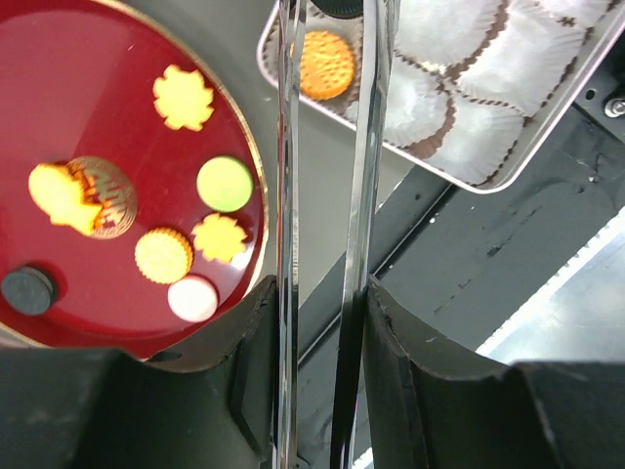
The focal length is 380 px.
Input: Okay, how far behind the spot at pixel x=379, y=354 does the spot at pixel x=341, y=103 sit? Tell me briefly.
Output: The gap is 166 millimeters.
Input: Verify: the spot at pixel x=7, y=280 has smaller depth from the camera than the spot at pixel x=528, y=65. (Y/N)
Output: N
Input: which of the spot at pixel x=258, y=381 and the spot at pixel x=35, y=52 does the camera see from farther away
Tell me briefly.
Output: The spot at pixel x=35, y=52 is farther.
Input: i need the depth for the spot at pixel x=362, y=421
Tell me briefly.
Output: The camera is 384 millimeters from the spot at pixel x=362, y=421.
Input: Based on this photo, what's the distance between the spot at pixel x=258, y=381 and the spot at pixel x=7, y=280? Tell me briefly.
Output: approx 357 millimeters
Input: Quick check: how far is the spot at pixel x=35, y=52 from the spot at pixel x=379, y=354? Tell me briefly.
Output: Roughly 338 millimeters.
